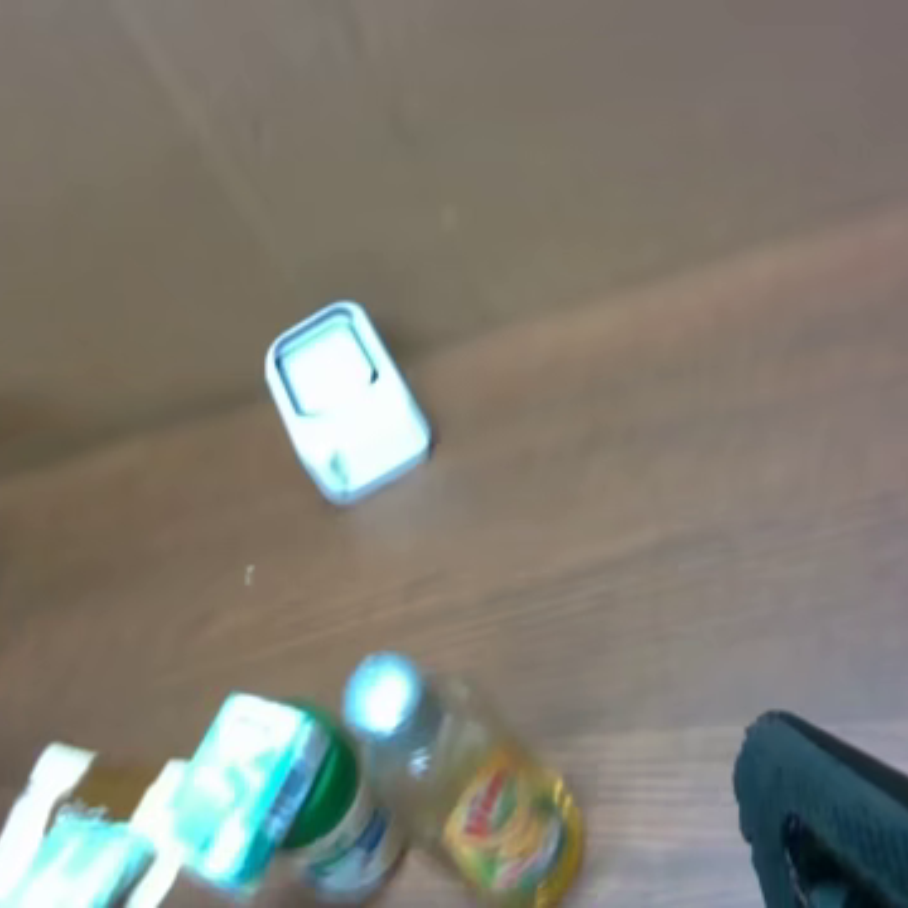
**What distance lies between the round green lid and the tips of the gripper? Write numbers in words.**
Thirty centimetres.

